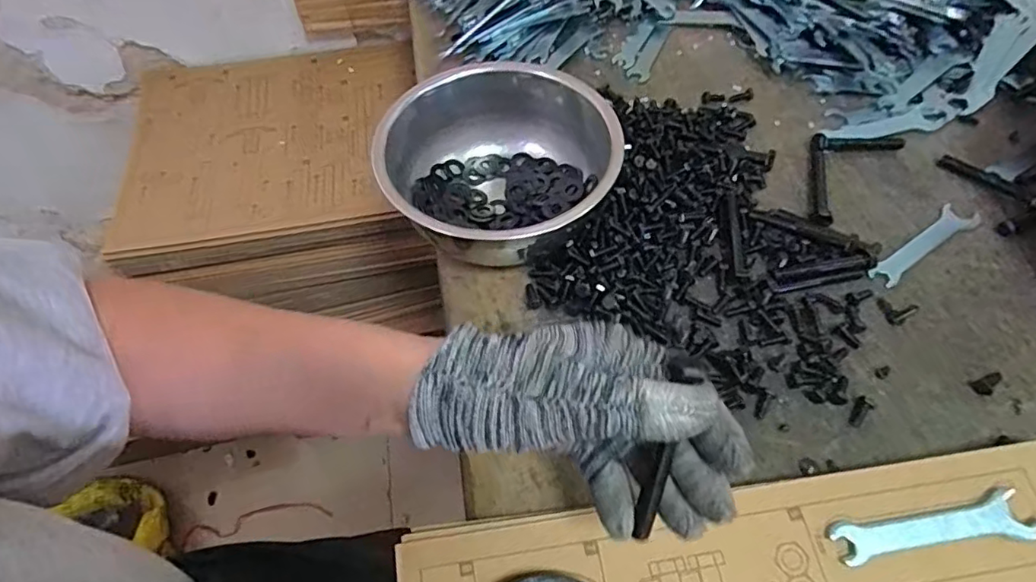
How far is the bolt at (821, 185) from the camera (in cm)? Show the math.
Edge pixels: (815, 134), (822, 224)
Actual span across the view ≈ 7.2 cm
Span in the image = √((822 - 815)² + (224 - 134)²) = 90 px
Focal length ≈ 560 px
Distance = focal length · actual span / span in the image = 560 · 7.2 / 90 = 44.8 cm
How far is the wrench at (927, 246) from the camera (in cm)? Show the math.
Edge pixels: (884, 284), (980, 214)
Actual span across the view ≈ 8.7 cm
Span in the image = √((980 - 884)² + (284 - 214)²) = 119 px
Distance = focal length · actual span / span in the image = 560 · 8.7 / 119 = 40.9 cm
